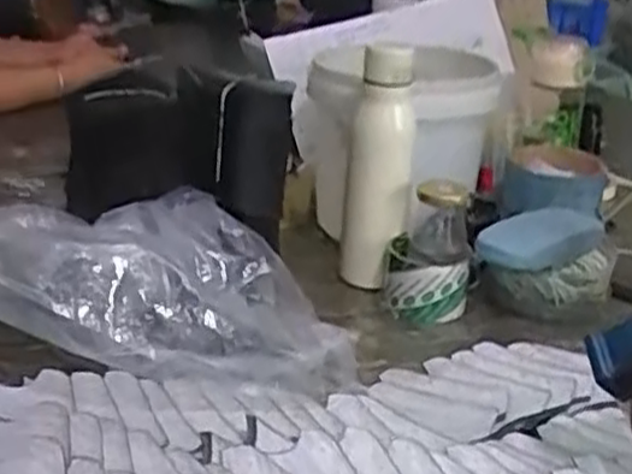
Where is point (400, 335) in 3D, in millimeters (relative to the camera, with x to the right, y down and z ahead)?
(79, 92, 815)

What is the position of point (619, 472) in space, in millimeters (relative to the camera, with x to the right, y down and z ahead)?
(210, 163, 605)

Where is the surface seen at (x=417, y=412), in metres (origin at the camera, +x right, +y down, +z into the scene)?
(0.079, 0.137, 0.677)

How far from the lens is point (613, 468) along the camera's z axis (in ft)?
1.988

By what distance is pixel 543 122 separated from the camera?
1.159 metres

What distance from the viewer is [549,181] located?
0.951m

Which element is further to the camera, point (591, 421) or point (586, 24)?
point (586, 24)

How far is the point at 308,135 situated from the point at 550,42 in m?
0.324

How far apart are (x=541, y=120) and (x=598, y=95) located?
15.59 inches

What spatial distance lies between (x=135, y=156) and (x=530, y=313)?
1.307ft

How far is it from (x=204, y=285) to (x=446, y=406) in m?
0.215

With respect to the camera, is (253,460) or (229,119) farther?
(229,119)

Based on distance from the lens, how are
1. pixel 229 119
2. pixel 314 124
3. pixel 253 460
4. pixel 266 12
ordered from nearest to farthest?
pixel 253 460
pixel 229 119
pixel 314 124
pixel 266 12

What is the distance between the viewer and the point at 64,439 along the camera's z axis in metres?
0.588

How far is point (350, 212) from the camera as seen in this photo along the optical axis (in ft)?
2.837

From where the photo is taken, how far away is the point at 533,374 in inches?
29.08

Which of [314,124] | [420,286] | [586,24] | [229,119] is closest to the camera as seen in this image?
[229,119]

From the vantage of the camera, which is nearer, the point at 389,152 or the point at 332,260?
the point at 389,152

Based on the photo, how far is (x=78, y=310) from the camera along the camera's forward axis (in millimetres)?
600

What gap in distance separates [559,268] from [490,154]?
0.770 ft

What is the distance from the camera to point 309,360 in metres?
0.658

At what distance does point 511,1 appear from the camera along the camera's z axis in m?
1.296

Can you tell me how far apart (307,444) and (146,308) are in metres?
0.151
